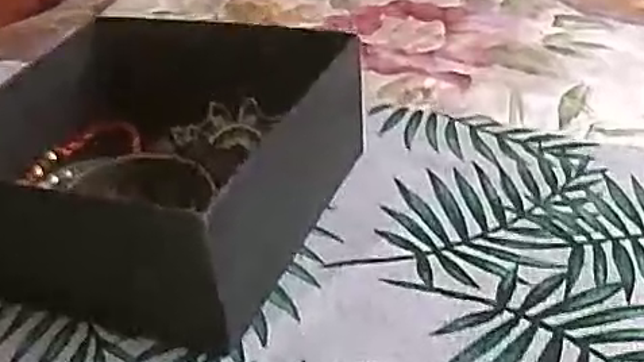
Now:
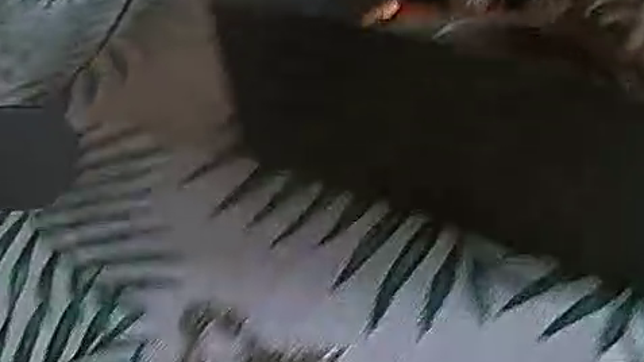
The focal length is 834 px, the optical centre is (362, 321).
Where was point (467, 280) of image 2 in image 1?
[93, 357]
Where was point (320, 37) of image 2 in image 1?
out of view
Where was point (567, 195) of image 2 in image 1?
[146, 288]
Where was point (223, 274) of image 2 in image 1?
out of view
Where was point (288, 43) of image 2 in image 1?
out of view
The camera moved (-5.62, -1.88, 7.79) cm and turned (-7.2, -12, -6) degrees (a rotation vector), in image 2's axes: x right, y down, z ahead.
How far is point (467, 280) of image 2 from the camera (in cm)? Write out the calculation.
Same point in image 1: (93, 357)
Lens distortion: too large to triangulate
Depth by eye ≈ 20.0 cm
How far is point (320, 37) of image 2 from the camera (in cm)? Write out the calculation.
Same point in image 1: out of view, so can't triangulate
Depth by eye ≈ 18.7 cm
